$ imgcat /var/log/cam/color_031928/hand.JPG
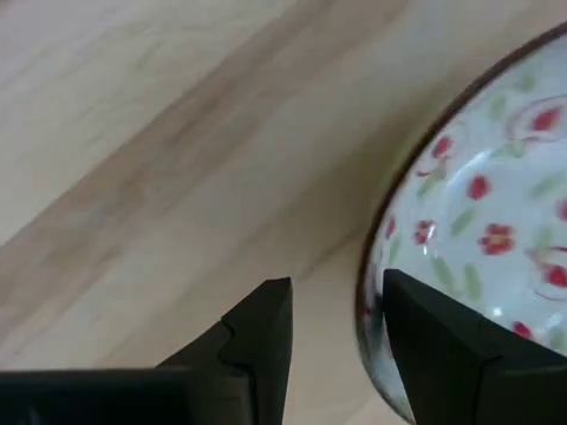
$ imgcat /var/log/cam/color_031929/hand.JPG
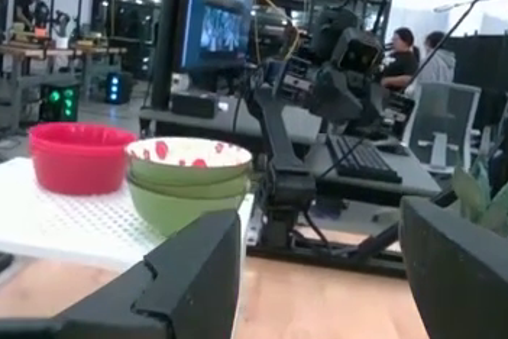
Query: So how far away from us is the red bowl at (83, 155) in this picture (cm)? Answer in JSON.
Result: {"answer_cm": 49.9}
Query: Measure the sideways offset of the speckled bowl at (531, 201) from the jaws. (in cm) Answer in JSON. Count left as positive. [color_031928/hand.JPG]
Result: {"left_cm": -7.0}
